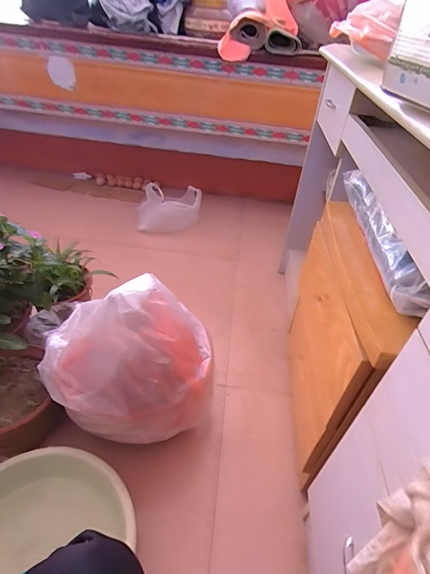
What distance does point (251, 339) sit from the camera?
3.745 ft

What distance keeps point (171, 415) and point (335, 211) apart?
55.6 cm

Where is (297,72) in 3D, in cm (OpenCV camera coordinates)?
(32.4, -83.9, 133.0)

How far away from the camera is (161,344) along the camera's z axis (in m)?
0.649

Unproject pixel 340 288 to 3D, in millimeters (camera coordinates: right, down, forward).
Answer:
(211, 3, 570)

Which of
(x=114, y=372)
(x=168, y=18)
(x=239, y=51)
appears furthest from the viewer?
(x=168, y=18)

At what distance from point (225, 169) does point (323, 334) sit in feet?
5.120

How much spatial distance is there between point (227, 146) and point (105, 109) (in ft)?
1.926

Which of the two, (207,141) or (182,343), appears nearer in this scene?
(182,343)

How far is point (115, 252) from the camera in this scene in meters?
1.542

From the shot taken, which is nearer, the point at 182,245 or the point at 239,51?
the point at 239,51

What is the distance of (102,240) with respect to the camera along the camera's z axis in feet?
5.149

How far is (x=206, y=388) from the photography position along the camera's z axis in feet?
2.285

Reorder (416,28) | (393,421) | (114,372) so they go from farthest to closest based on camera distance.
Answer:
(114,372), (393,421), (416,28)

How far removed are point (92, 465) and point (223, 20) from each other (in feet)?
5.464

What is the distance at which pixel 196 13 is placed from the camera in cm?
136.7

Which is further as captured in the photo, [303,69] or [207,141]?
[207,141]

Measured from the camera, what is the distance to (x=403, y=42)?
366 mm

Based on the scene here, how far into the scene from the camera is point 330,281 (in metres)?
0.629

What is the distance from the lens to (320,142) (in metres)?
1.034

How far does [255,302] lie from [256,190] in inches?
42.99

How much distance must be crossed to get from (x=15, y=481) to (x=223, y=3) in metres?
1.795

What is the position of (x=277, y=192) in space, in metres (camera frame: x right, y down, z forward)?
(0.393, -0.591, 2.127)
